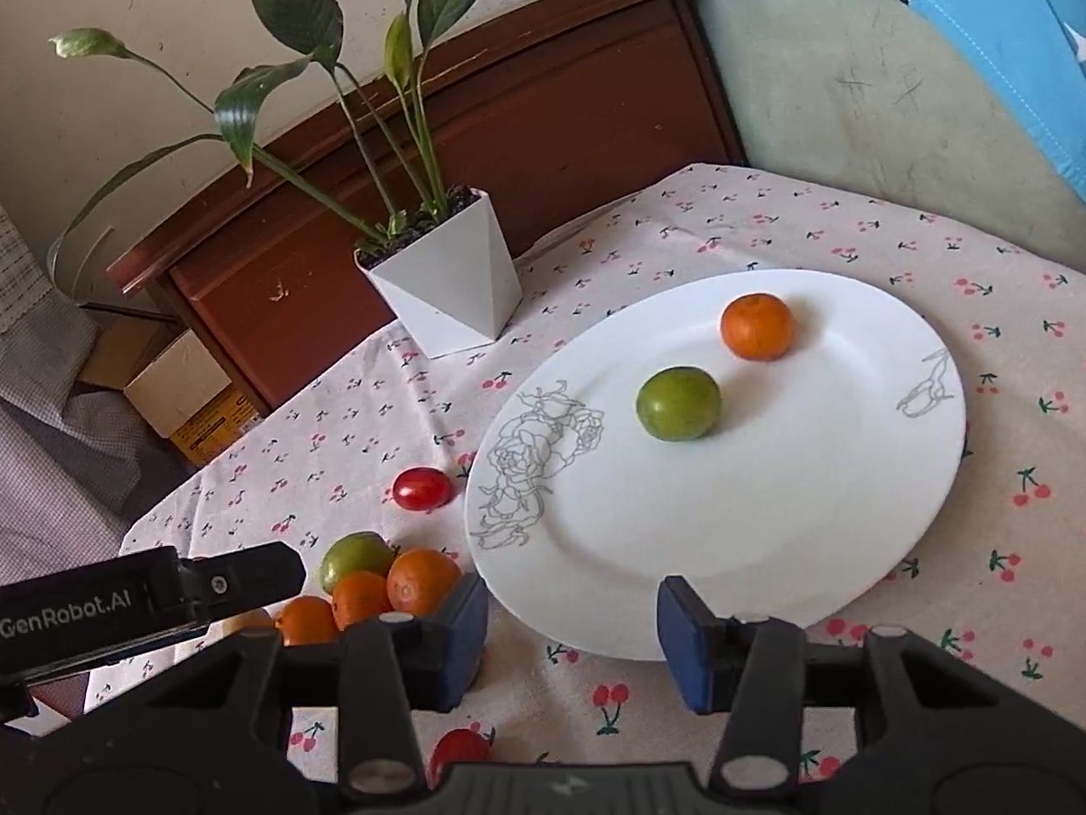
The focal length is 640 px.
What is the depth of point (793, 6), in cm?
32.9
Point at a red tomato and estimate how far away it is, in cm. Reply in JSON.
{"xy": [421, 488], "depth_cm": 29.1}
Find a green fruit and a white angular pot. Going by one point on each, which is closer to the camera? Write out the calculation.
Green fruit: at (682, 400), depth: about 23.3 cm
White angular pot: at (449, 284), depth: about 37.0 cm
Compare the depths: 23.3 < 37.0
Closer to the camera: green fruit
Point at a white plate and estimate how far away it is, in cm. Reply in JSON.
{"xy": [832, 454], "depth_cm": 21.5}
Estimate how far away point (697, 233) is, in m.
0.386
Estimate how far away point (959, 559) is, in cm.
17.0
